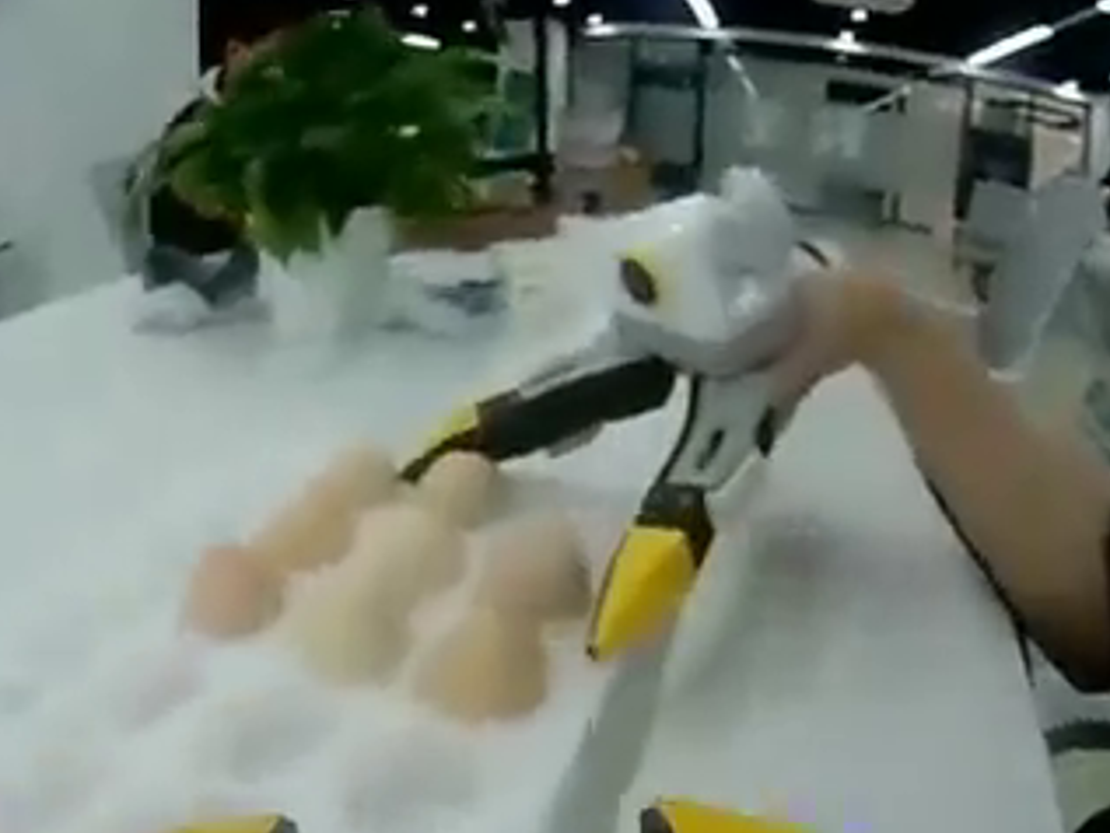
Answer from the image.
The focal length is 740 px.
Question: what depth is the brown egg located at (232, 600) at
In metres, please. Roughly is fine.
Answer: The camera is 0.26 m from the brown egg located at (232, 600).

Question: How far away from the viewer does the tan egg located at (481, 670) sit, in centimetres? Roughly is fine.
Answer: Close to 22 cm.

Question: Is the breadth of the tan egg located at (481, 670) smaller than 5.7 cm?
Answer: yes

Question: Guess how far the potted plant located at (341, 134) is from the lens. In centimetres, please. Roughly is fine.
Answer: Somewhere near 62 cm.

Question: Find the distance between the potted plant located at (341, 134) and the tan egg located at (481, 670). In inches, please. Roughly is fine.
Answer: approx 22 in

